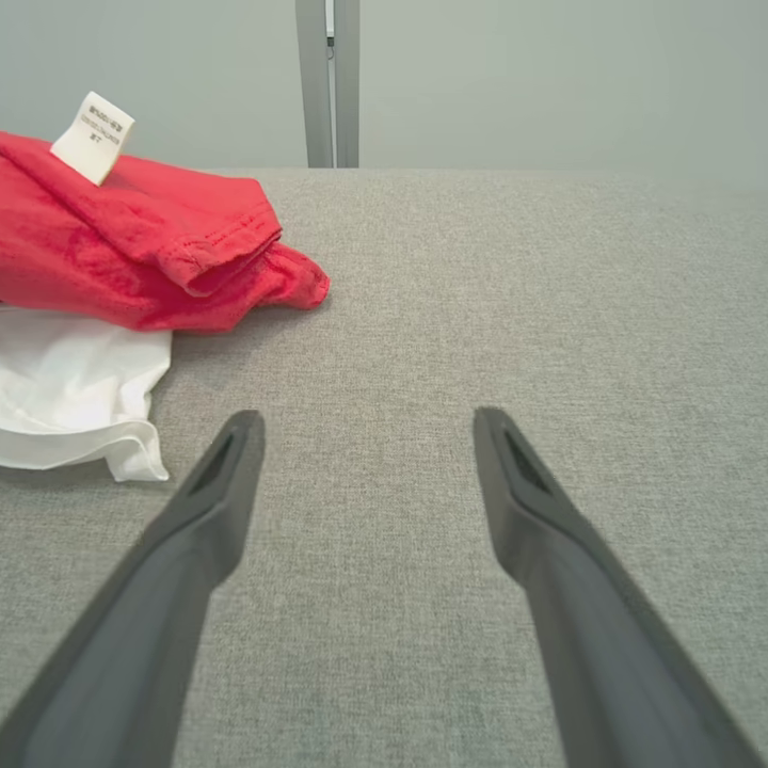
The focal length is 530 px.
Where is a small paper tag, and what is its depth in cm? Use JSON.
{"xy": [90, 145], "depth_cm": 21.8}
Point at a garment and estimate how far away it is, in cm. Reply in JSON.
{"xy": [33, 380], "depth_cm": 21.1}
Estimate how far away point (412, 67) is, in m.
0.68
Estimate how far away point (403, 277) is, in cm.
31.5
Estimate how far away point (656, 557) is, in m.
0.20
